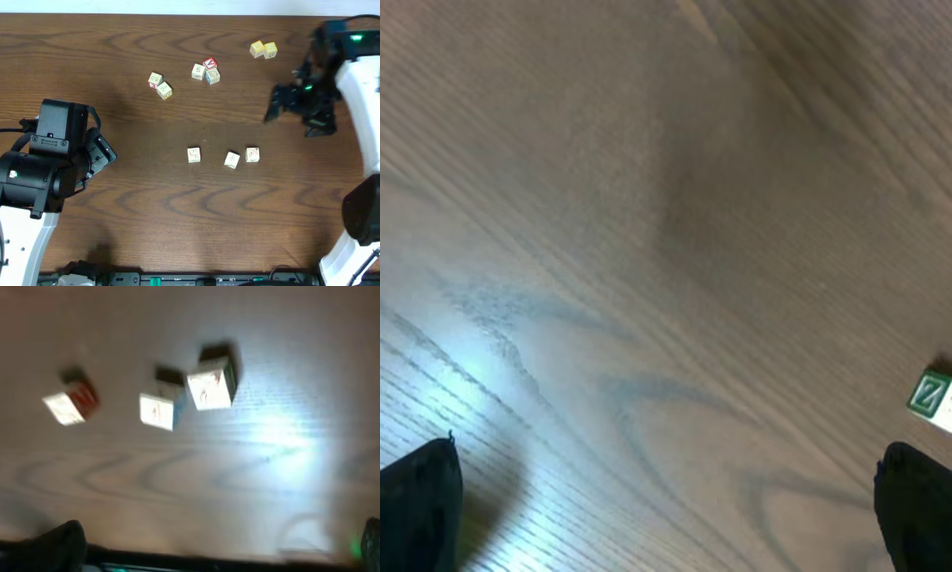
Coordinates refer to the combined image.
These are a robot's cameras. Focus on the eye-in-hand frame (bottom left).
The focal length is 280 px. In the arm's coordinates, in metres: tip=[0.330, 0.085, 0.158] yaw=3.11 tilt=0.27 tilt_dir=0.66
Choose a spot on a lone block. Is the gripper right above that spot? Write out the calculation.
Lone block: at (65, 402)
Spot straight below the gripper: (261, 369)
Gap right in the picture ~ -0.178 m
Gap up in the picture ~ -0.037 m
Picture right, in the arm's axes = (cos(yaw), sin(yaw)) = (cos(3.11), sin(3.11)) = (-1.000, 0.032)
Picture up, in the arm's axes = (-sin(yaw), cos(yaw)) = (-0.032, -1.000)
Move = gap right * picture right + gap up * picture up = -0.178 * (-1.000, 0.032) + (-0.037) * (-0.032, -1.000) = (0.179, 0.031) m
New position = tip + move = (0.330, 0.085) + (0.179, 0.031) = (0.509, 0.116) m
Distance to move = sqrt(0.179**2 + 0.031**2) = 0.182 m
Lined up (within 0.02 m)? 0.182 >= 0.02, so no
